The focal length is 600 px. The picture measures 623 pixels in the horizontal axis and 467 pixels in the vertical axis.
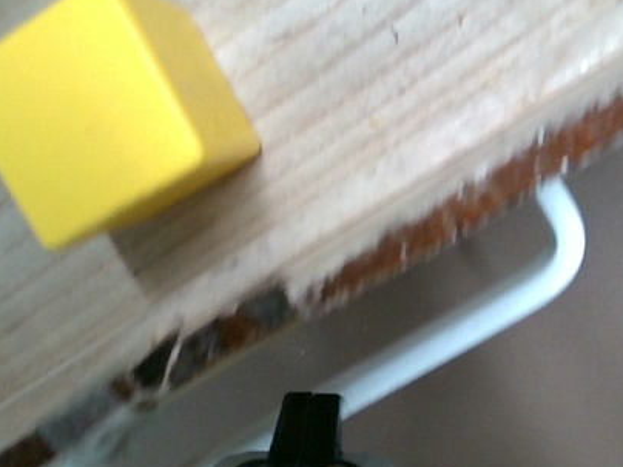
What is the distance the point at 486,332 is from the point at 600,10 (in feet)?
0.32

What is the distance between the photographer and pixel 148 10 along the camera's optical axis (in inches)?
5.88

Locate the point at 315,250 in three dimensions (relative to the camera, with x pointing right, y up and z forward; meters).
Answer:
(0.001, -0.004, 0.148)

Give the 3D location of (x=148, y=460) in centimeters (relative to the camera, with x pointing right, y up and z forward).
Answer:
(-9.1, -12.7, 34.4)

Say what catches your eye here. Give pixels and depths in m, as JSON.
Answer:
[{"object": "block", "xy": [99, 108], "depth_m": 0.141}, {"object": "white loop handle", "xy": [531, 298], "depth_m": 0.149}]

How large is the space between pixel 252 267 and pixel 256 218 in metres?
0.04

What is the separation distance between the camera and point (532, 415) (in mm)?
295

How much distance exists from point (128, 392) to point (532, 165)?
3.87 inches

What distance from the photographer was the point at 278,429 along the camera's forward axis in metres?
0.14

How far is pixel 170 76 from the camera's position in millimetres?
141

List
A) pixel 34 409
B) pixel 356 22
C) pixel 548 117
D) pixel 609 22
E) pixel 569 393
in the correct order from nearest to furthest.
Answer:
pixel 548 117
pixel 609 22
pixel 34 409
pixel 356 22
pixel 569 393

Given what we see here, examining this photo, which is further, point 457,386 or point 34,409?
point 457,386

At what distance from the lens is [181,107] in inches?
5.47

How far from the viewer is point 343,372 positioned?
12.34 inches

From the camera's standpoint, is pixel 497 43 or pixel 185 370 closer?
pixel 185 370

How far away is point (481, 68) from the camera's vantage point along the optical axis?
0.17 metres

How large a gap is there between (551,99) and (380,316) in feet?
0.62

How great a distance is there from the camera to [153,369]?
14.0 centimetres
